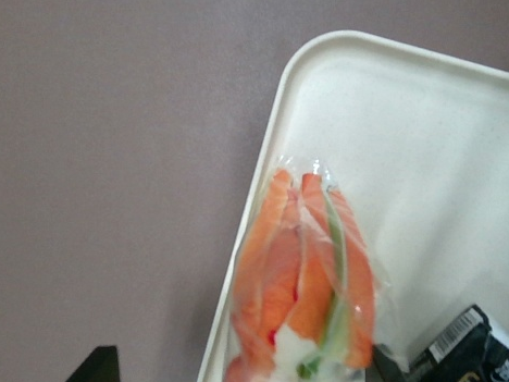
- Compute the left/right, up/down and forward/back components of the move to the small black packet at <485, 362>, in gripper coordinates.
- 0.112 m right, 0.028 m down, 0.042 m forward
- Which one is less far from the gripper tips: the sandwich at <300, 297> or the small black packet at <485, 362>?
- the sandwich
